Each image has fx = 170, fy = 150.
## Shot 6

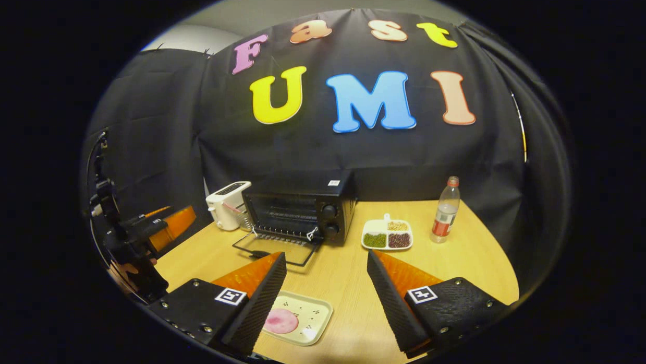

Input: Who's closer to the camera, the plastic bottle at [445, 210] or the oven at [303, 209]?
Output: The plastic bottle
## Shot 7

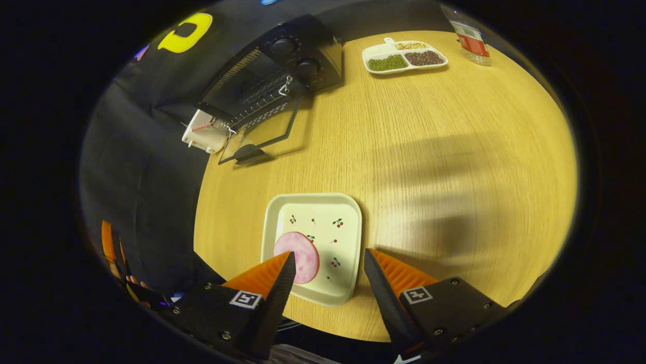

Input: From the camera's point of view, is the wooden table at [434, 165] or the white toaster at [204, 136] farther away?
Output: The white toaster
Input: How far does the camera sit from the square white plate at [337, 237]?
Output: Roughly 0.183 m
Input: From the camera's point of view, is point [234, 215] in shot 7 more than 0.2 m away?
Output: Yes
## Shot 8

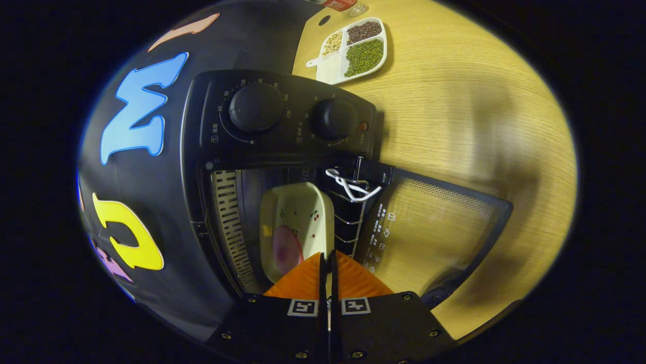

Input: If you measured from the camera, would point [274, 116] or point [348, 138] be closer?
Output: Point [274, 116]
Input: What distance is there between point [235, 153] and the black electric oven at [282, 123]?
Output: Roughly 0.040 m
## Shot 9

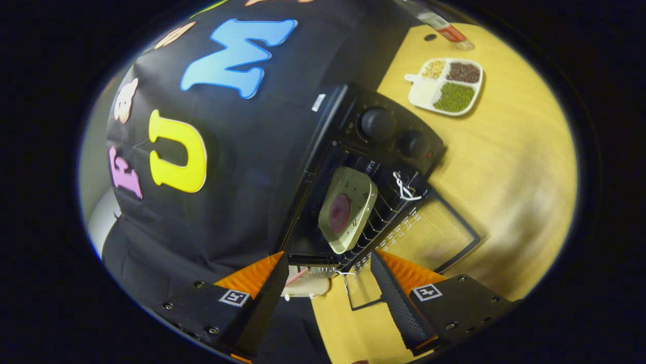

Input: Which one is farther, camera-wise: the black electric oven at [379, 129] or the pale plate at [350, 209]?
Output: The pale plate
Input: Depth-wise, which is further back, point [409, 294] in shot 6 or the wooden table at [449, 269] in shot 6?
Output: The wooden table at [449, 269] in shot 6
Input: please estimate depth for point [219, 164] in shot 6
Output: Roughly 0.926 m
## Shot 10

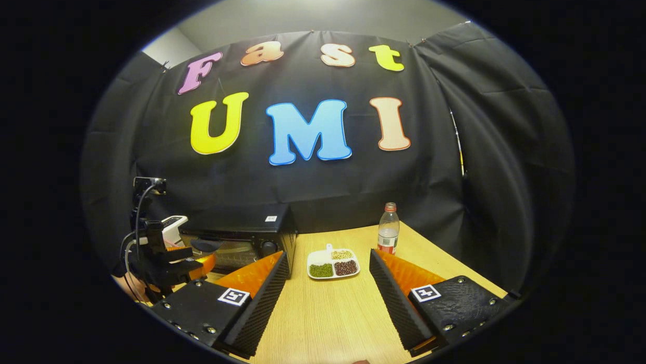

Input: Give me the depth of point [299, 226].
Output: Roughly 0.691 m
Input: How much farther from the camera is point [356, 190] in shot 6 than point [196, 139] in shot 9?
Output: 0.330 m
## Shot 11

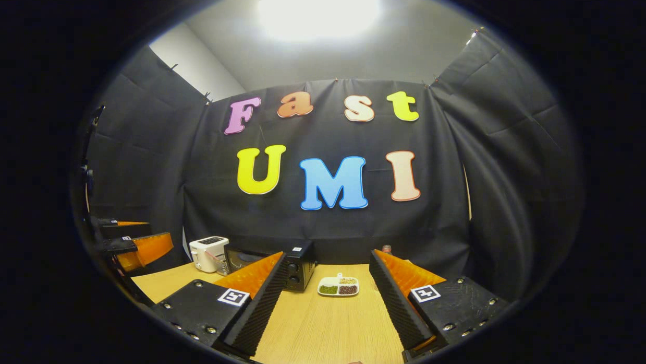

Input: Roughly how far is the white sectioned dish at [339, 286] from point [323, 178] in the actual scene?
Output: Roughly 0.580 m
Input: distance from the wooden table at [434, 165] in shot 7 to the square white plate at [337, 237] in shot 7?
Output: Roughly 0.141 m
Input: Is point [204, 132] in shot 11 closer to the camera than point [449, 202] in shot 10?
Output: No
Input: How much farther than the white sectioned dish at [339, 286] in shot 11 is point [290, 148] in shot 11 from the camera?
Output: Roughly 0.407 m
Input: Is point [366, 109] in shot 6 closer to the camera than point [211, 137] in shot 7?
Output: No
